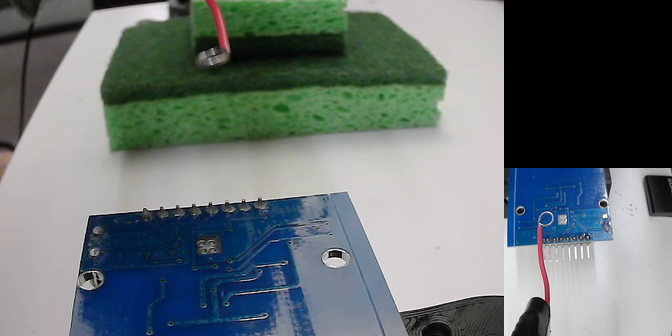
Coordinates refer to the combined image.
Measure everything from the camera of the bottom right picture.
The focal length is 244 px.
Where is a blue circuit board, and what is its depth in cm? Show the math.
Position in the image: (553, 199)
Edge pixels: (508, 207), (608, 207)
Span in pixels = 608 - 508 = 100 px
True span ≈ 8.6 cm
Distance from the camera = focal length · true span / span in pixels = 244 · 8.6 / 100 = 21.0 cm
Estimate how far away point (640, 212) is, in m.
0.273
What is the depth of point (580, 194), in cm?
20.0
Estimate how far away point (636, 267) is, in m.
0.262
